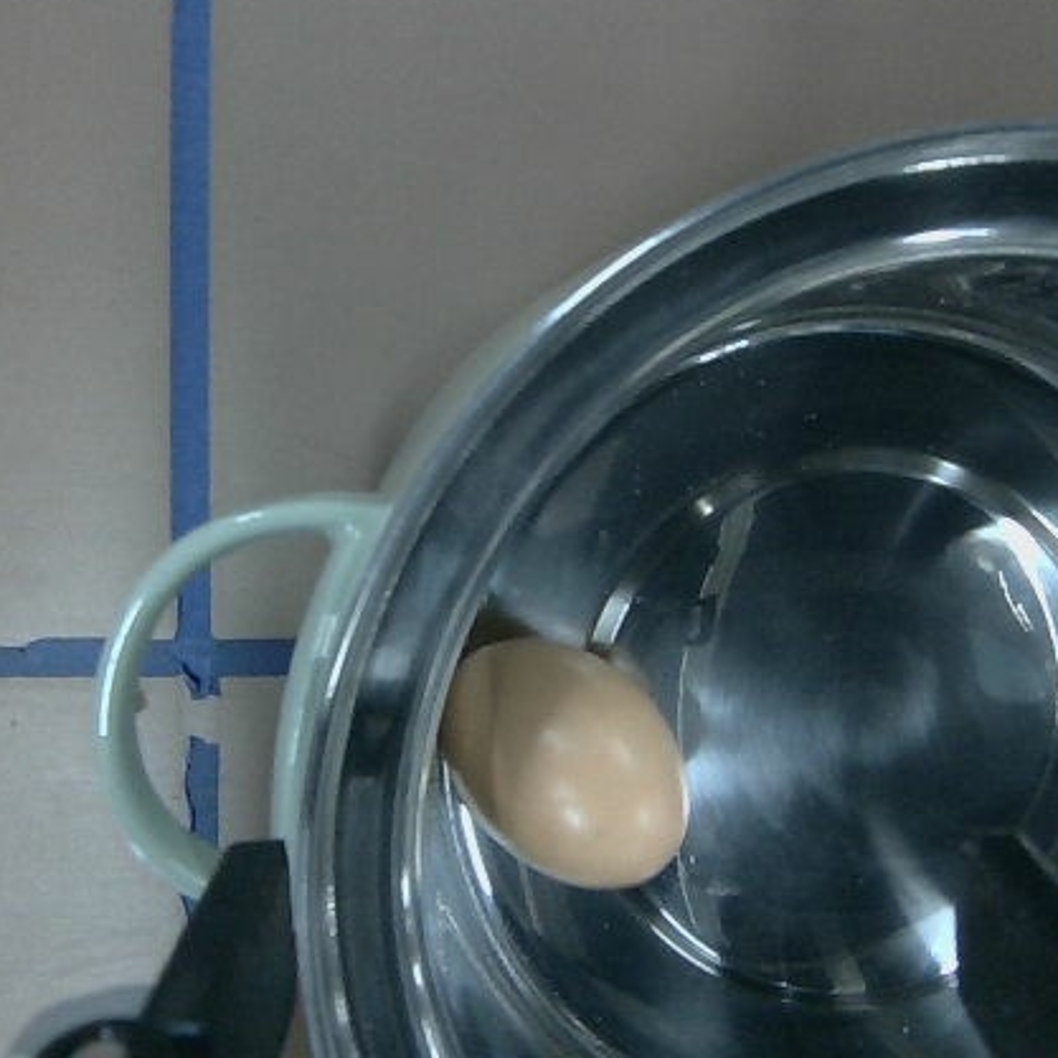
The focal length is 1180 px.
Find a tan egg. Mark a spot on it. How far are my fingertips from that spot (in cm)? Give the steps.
Where the fingertips would meet: pixel (615, 875), depth: about 16.0 cm
Tan egg: pixel (559, 747), depth: about 23.7 cm
Forward = object depth - fingertip depth = 23.7 - 16.0 = 7.7 cm
Right of the fingertips: about -0.5 cm
Down from the fingertips: about 0.2 cm
Straight-line distance = sqrt(forward^2 + right^2 + down^2) = sqrt(7.7^2 + (-0.5)^2 + 0.2^2) = 7.7 cm
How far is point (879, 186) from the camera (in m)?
0.185
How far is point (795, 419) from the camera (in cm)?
27.2
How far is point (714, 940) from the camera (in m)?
0.279
